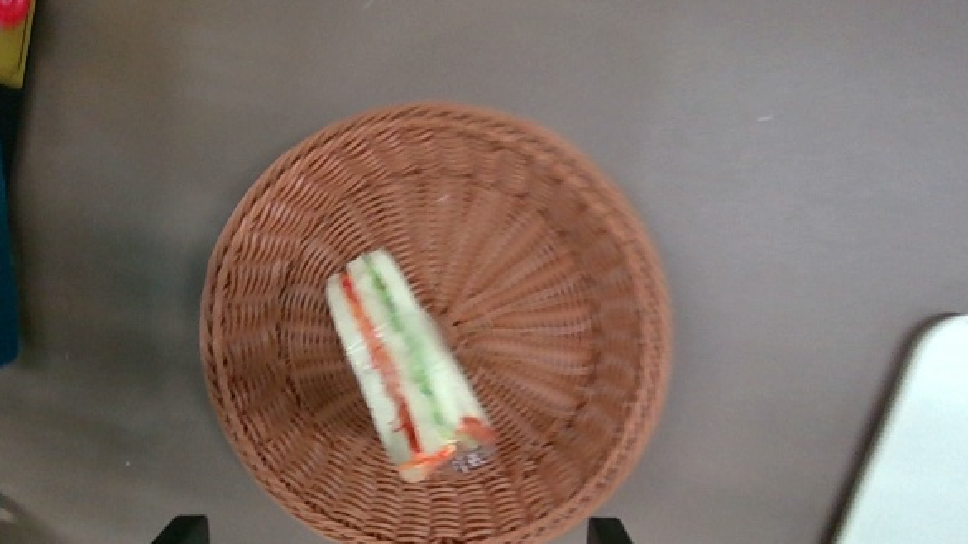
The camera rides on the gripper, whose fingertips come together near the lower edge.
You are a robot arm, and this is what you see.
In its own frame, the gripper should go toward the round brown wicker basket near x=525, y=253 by 62 millimetres right and 52 millimetres up.
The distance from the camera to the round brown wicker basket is 424 millimetres.
